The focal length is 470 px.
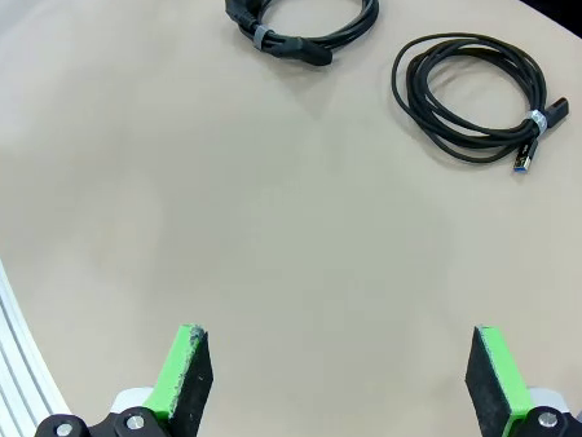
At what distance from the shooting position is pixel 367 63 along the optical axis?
0.43m

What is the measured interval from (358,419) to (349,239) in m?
0.13

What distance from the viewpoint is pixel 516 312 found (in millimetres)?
304

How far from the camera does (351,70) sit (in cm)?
42.9

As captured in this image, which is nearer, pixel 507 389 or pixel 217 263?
pixel 507 389

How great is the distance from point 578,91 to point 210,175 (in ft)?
1.17

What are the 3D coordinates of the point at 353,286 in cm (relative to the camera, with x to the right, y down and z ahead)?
(4.5, 5.0, 33.6)

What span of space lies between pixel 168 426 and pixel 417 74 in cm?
37.0

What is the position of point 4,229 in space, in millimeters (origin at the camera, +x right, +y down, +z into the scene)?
(-299, 11, 425)

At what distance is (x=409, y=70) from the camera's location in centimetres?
40.0

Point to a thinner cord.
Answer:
(534, 119)

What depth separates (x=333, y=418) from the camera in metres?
0.30

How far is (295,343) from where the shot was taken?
0.33 meters

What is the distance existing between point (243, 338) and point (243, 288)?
0.125ft

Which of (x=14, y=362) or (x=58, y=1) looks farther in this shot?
(x=58, y=1)

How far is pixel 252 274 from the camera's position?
1.163 feet

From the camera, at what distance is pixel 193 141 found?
0.42 m

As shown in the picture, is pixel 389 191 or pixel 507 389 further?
pixel 389 191
